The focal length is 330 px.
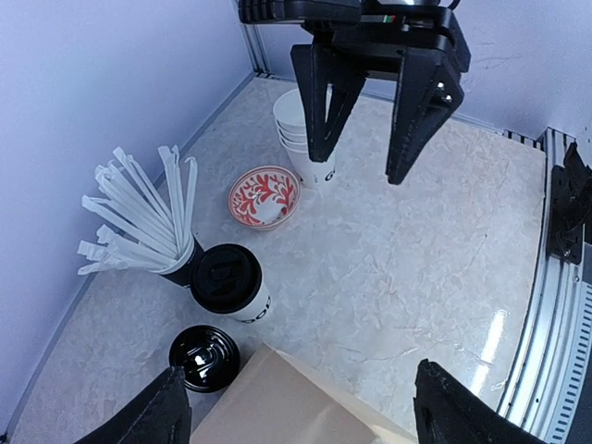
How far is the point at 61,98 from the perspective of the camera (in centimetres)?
41.6

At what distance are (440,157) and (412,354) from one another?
0.350 meters

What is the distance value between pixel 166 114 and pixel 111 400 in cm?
56.4

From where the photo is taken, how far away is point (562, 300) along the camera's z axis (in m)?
0.373

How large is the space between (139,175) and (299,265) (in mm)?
267

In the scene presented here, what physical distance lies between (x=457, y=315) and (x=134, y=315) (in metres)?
0.510

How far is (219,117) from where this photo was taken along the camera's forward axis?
721 millimetres

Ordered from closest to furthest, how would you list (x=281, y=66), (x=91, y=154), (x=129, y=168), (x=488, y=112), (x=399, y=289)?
(x=129, y=168), (x=399, y=289), (x=91, y=154), (x=488, y=112), (x=281, y=66)

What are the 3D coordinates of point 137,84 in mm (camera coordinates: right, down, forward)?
(-307, -266, 540)

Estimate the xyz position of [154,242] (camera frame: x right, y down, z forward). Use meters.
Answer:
(-0.199, 0.028, 0.430)

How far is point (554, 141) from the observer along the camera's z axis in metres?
0.523

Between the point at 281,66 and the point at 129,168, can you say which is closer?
the point at 129,168

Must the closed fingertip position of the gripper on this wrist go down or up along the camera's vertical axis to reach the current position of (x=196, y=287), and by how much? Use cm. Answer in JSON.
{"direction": "down", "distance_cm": 2.6}

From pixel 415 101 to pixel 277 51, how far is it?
733mm

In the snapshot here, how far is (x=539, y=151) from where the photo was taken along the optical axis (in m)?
0.516

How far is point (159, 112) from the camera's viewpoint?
61.5 cm

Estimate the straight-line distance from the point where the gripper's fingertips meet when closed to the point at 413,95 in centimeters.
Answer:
14.1

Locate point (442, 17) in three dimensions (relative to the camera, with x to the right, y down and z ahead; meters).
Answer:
(0.075, -0.106, 0.134)

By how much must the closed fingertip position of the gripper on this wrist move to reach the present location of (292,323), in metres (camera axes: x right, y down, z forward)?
(-0.007, 0.092, 0.355)

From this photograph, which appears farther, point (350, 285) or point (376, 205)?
point (376, 205)

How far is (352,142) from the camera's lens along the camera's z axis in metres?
0.602

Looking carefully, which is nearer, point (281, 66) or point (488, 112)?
point (488, 112)

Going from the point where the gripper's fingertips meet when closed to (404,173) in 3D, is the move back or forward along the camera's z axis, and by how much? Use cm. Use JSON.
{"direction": "forward", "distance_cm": 8.3}

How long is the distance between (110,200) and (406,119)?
0.372 meters

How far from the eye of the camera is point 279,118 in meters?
0.438

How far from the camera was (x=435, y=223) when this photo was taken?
48.6 cm

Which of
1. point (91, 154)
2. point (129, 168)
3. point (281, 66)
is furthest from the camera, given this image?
point (281, 66)
